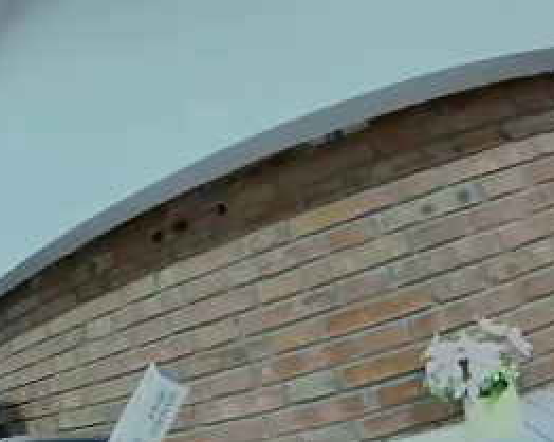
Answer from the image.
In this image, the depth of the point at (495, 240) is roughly 603 mm.
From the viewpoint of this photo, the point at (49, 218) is 807 mm away.
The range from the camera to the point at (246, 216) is 781 mm.
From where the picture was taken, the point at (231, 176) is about 823 mm away.
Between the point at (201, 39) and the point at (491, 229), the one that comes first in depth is the point at (491, 229).
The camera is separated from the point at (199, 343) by 727 mm.
